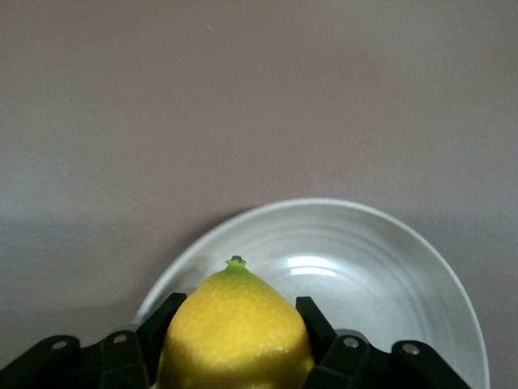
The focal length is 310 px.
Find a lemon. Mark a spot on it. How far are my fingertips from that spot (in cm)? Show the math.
Where the fingertips would meet: at (241, 316), depth ≈ 16.4 cm
Lemon: at (236, 335), depth ≈ 10.8 cm
Ahead = object depth - fingertip depth = 10.8 - 16.4 = -5.6 cm
Right of the fingertips ≈ 0.2 cm
Down from the fingertips ≈ -1.5 cm
Straight-line distance = √(ahead² + right² + down²) = √((-5.6)² + 0.2² + (-1.5)²) = 5.8 cm
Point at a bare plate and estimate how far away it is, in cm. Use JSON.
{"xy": [380, 283], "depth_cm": 18.3}
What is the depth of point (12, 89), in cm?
16.4
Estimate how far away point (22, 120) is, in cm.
16.4
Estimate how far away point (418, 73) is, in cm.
21.4
